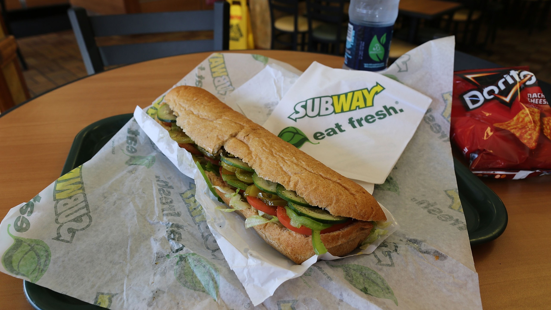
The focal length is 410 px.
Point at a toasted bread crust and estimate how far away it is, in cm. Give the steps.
Position in the image: (269, 154)
Edge pixels: (166, 94), (384, 218)
Size in pixels = sqrt((384 - 166)**2 + (218 - 94)**2) = 251 px
True size ~ 25.2 cm
Distance = focal length * true size / size in pixels = 410 * 25.2 / 251 = 41.2 cm
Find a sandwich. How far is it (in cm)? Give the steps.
Position in the image: (271, 180)
Edge pixels: (162, 104), (365, 245)
Size in pixels = sqrt((365 - 162)**2 + (245 - 104)**2) = 247 px
True size ~ 23.7 cm
Distance = focal length * true size / size in pixels = 410 * 23.7 / 247 = 39.3 cm
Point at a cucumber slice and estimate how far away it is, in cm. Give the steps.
Position in the image: (317, 214)
Edge pixels: (287, 205), (347, 220)
Size in pixels = sqrt((347 - 287)**2 + (220 - 205)**2) = 62 px
True size ~ 5.5 cm
Distance = focal length * true size / size in pixels = 410 * 5.5 / 62 = 36.4 cm
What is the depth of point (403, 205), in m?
0.403
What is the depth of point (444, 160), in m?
0.437
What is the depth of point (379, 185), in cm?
43.2
